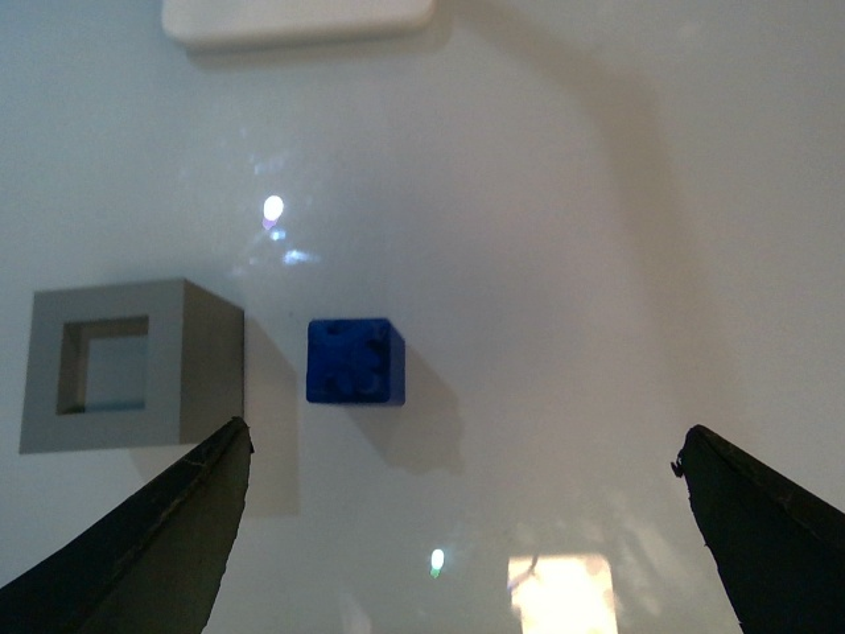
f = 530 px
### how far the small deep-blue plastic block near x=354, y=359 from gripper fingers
0.183 m.

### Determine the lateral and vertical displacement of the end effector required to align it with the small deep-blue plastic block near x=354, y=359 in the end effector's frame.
0.045 m left / 0.086 m down.

